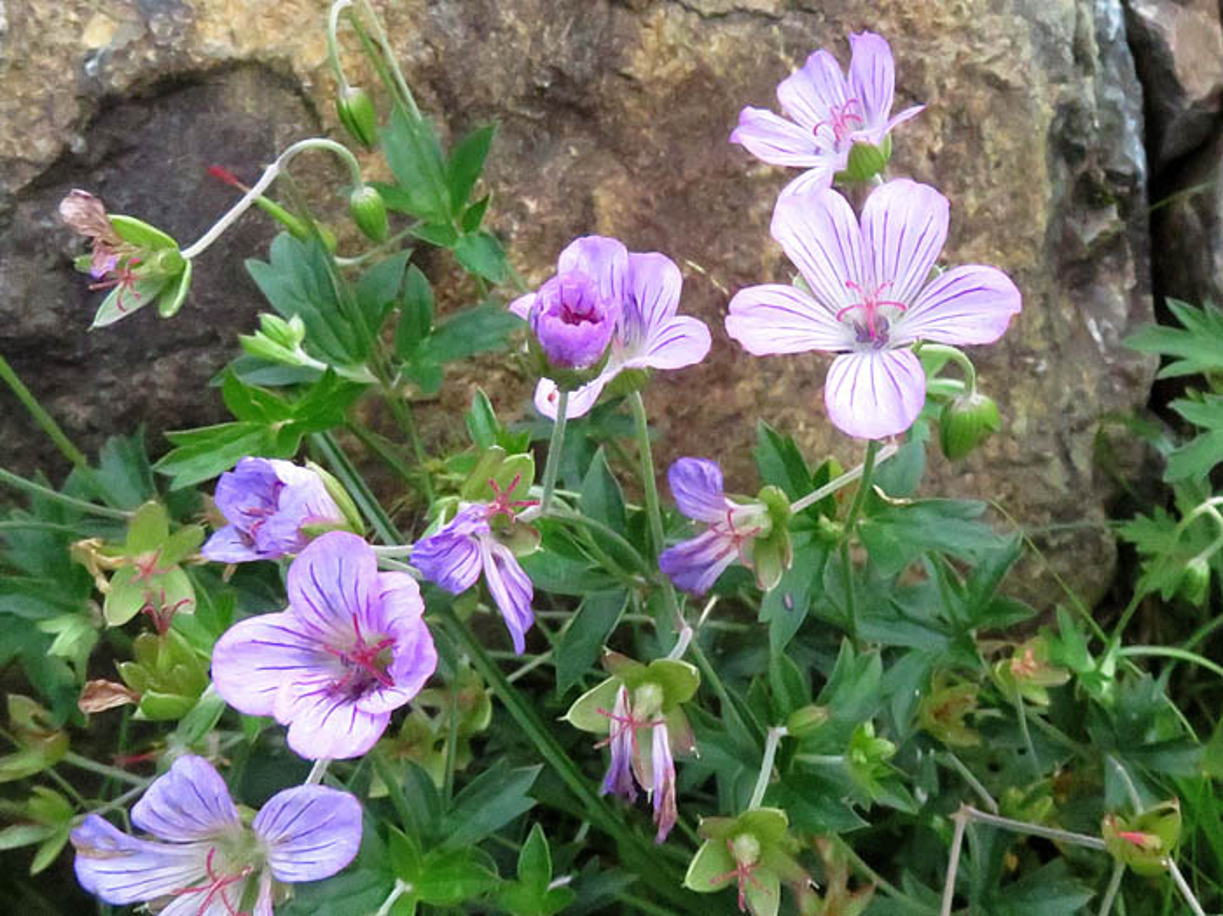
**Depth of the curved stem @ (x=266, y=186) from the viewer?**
about 0.22 m

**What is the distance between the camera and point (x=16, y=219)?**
about 0.25 m

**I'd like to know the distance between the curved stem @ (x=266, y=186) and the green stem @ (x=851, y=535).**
about 0.09 m

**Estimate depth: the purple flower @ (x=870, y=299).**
about 0.21 m

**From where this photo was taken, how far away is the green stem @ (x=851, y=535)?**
about 0.23 m

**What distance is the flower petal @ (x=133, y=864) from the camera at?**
about 0.20 m

